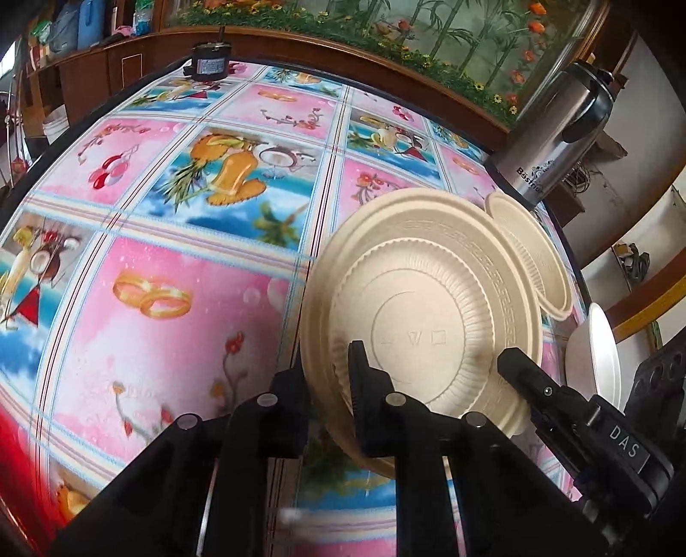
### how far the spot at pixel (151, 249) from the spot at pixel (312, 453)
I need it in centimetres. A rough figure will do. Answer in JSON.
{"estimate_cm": 15}

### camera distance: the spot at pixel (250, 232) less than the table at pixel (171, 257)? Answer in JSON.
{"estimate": false}

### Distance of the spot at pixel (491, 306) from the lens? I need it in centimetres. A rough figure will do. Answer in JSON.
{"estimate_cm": 15}

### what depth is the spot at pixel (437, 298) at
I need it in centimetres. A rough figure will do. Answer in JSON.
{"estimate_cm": 16}

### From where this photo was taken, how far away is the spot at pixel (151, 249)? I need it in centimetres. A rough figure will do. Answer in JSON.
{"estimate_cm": 14}

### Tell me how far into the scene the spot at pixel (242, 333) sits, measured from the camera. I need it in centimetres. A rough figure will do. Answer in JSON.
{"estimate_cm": 13}

